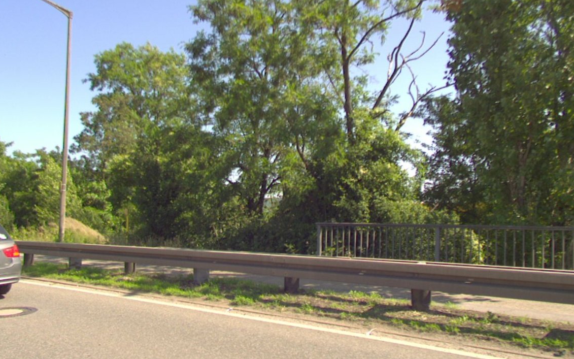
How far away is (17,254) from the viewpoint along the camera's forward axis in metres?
6.81

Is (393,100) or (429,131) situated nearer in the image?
(393,100)

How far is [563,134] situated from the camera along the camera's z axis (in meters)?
8.25

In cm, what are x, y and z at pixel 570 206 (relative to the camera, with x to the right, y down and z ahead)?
(454, 44, 854)

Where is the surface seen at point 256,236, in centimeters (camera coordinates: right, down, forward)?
(-80, 146, 1309)

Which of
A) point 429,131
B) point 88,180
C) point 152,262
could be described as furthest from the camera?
point 88,180

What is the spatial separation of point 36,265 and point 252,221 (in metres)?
6.89

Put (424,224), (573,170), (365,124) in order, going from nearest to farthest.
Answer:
(573,170), (424,224), (365,124)

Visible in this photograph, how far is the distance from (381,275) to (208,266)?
3005 millimetres

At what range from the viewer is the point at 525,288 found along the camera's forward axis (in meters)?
5.32

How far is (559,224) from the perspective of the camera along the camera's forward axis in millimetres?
8774

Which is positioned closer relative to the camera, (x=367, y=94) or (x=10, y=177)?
(x=367, y=94)

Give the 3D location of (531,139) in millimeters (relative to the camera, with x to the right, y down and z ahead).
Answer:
(3969, -625, 8634)

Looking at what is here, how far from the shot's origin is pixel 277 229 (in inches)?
513

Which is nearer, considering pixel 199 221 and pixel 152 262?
pixel 152 262

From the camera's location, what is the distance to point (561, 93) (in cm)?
812

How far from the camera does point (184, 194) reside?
49.2 feet

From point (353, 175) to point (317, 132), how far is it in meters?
2.30

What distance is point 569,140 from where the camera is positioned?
28.0 ft

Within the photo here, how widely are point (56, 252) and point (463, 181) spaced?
12.1 meters

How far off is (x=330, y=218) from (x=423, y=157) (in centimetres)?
254

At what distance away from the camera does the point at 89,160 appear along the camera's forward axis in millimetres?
29335

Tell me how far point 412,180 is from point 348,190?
1.44 metres
